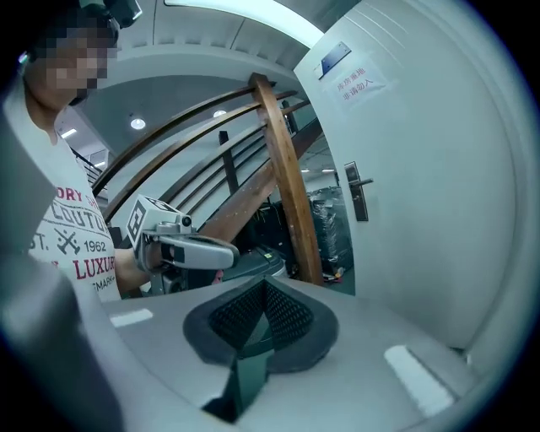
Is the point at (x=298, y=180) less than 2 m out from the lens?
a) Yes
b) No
a) Yes
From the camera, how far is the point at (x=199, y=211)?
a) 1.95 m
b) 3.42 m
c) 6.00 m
a) 1.95 m
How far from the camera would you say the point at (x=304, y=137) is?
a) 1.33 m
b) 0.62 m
a) 1.33 m
